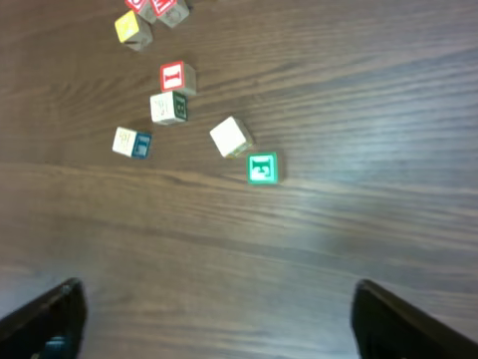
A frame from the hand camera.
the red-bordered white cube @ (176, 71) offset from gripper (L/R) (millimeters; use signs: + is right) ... -47
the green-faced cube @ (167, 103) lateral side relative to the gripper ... left
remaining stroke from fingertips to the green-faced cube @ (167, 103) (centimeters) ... 28.8
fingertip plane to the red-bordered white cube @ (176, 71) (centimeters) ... 29.9
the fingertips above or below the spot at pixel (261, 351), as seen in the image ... above
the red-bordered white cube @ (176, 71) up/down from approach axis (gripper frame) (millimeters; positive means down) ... -31
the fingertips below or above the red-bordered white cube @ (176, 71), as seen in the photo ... below
